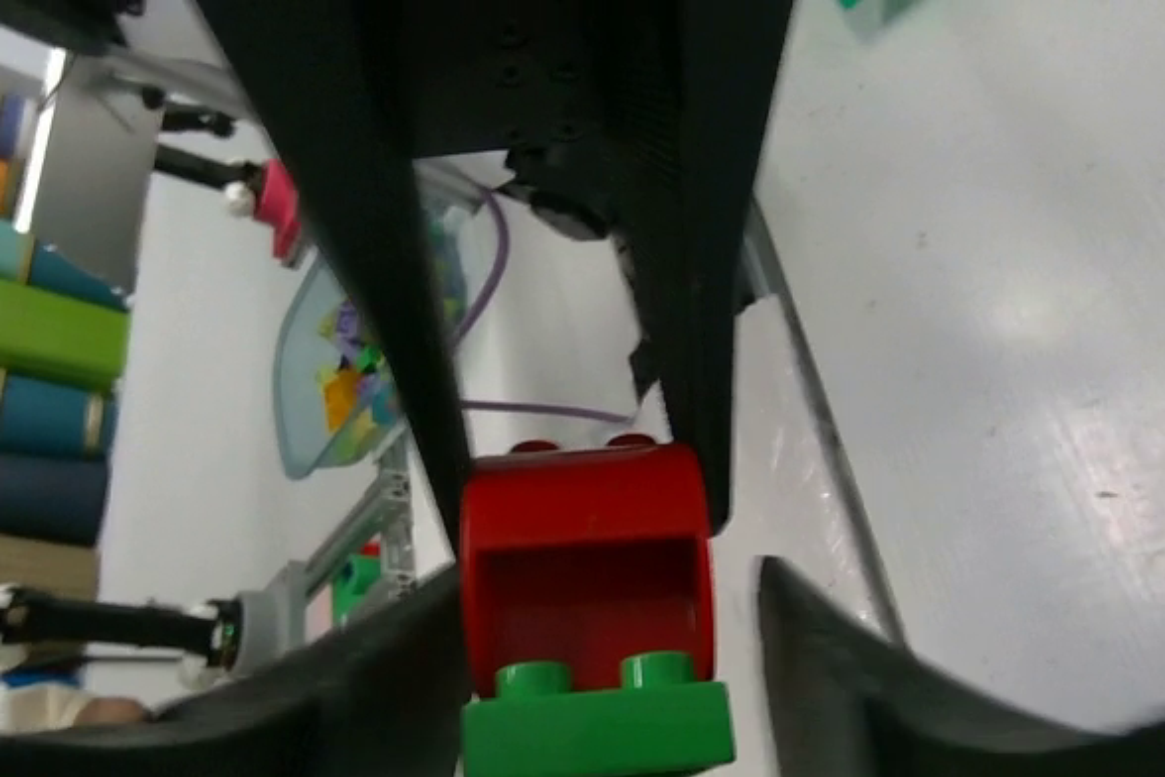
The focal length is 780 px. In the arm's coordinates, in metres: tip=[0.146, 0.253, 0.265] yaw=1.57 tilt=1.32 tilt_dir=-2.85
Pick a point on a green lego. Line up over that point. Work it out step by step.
Green lego: at (543, 734)
Going straight down, the gripper lands at: (1119, 646)
Offset right in the picture ≈ 0.037 m (measured in the arm's xy plane; from this camera angle, the point appears left of the landing spot)
Offset up in the picture ≈ -0.029 m
Picture right, in the arm's axes = (cos(yaw), sin(yaw)) = (cos(1.57), sin(1.57)) = (0.001, 1.000)
Picture up, in the arm's axes = (-sin(yaw), cos(yaw)) = (-1.000, 0.001)
Move = offset right × picture right + offset up × picture up = 0.037 × (0.001, 1.000) + (-0.029) × (-1.000, 0.001) = (0.029, 0.037) m
New position = tip + move = (0.146, 0.253) + (0.029, 0.037) = (0.175, 0.290) m
Distance to move = √(0.029² + 0.037²) = 0.047 m
Lined up before the move (within 0.02 m)? 0.047 ≥ 0.02, so no
